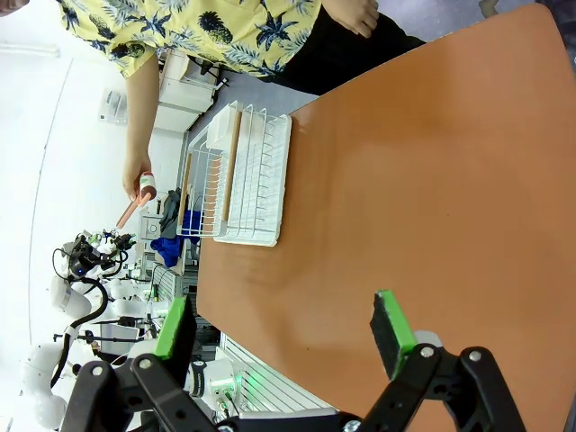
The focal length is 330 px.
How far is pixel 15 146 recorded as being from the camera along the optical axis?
124.30 inches

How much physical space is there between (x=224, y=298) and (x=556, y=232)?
87.7 cm

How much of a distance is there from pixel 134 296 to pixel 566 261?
9.650 ft

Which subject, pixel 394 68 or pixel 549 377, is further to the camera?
pixel 394 68

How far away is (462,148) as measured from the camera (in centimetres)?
37.7

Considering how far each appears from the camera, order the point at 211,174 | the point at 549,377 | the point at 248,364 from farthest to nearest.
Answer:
1. the point at 211,174
2. the point at 248,364
3. the point at 549,377

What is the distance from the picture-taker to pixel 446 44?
15.81 inches

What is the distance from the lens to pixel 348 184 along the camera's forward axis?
562mm

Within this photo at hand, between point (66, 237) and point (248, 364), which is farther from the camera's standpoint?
point (66, 237)

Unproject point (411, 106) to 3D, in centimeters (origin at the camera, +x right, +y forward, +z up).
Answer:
(19.0, 45.8, 17.9)

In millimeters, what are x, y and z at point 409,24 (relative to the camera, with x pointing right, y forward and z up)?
(640, 1417, 1043)

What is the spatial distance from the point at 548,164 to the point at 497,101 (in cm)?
11.0

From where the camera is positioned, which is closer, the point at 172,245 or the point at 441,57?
the point at 441,57

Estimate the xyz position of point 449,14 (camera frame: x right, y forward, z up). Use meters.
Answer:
(0.770, 1.199, 0.994)

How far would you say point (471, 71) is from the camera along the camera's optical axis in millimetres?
367

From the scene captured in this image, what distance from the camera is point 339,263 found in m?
0.55

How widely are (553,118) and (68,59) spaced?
17.484 feet

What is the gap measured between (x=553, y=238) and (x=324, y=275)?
0.39 meters

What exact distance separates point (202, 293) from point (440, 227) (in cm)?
94.5

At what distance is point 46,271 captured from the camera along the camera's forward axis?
10.963 ft

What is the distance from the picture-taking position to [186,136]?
15.146 feet

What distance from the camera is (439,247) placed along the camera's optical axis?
0.39m

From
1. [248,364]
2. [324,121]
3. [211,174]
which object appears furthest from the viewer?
[211,174]
